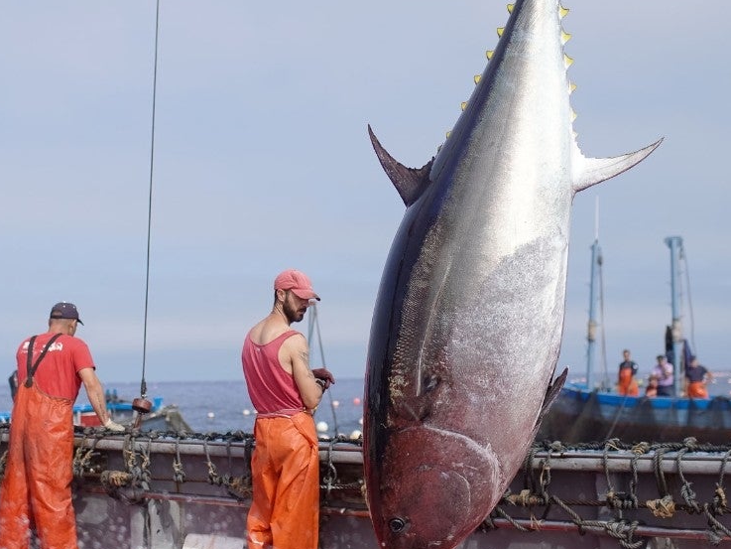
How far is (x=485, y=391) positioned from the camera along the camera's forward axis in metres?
2.83

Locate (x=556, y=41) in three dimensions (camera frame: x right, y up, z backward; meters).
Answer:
(0.73, 0.89, -3.43)

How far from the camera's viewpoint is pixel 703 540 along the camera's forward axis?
4063mm

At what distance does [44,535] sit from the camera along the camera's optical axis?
5.31 metres

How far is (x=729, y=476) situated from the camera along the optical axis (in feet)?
13.2

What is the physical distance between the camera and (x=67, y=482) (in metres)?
5.37

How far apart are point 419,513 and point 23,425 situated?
3236mm

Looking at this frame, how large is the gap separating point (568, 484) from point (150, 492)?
257 centimetres

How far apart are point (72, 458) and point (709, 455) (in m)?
3.65

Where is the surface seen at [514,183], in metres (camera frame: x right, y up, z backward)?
(0.51, 0.31, -3.09)

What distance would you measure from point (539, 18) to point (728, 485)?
2191 millimetres

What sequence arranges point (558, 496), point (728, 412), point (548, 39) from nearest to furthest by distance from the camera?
1. point (548, 39)
2. point (558, 496)
3. point (728, 412)

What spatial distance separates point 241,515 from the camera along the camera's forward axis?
540 centimetres

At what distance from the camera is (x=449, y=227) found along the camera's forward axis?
10.0 ft

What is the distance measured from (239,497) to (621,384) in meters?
19.8

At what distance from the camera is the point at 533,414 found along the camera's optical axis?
2.86m

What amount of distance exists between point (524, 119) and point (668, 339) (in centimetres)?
2298

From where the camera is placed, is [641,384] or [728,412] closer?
[728,412]

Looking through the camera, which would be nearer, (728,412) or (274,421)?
(274,421)

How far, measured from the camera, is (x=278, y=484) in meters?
4.50

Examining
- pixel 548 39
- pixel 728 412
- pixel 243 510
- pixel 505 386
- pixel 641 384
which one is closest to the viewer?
pixel 505 386

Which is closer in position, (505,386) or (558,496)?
(505,386)

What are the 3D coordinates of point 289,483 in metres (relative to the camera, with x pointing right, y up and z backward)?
(-0.37, -1.01, -4.45)
